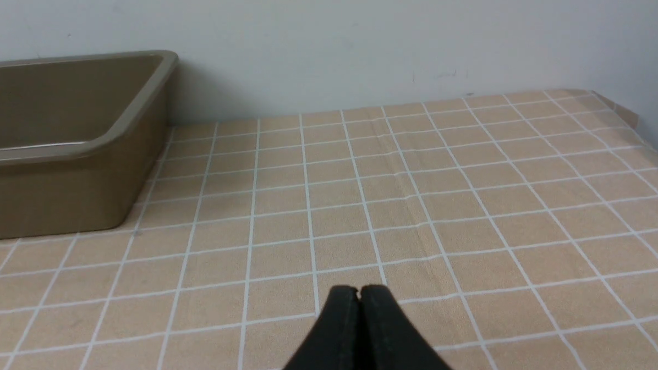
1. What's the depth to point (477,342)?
~11.5 inches.
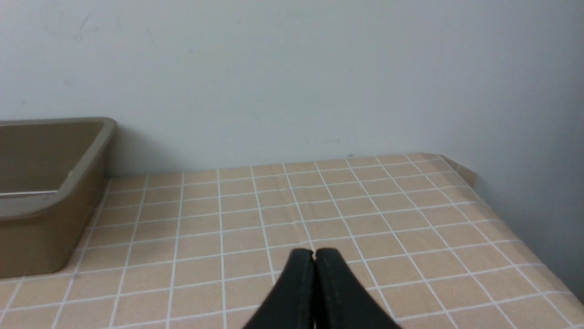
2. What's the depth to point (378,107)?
~23.8 inches.
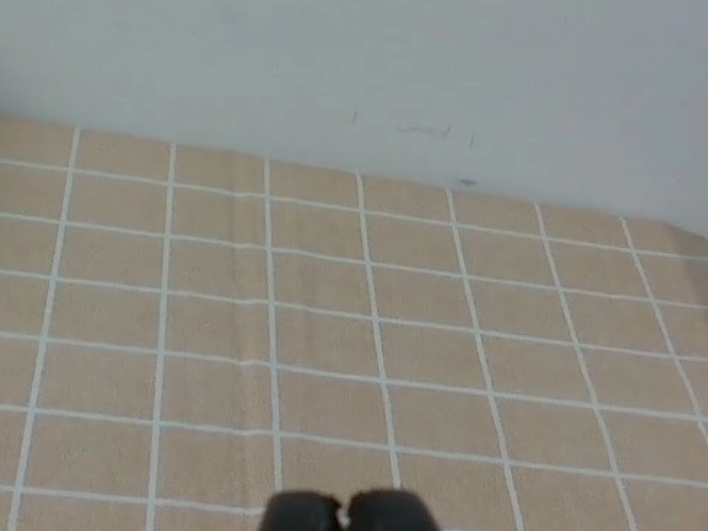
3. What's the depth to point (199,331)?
~21.8 inches.
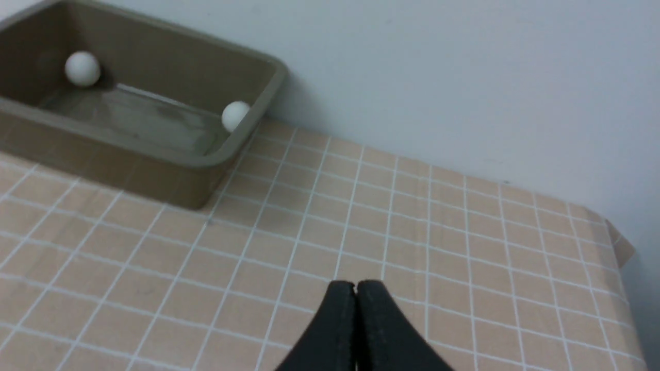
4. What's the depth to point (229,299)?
~16.7 inches.
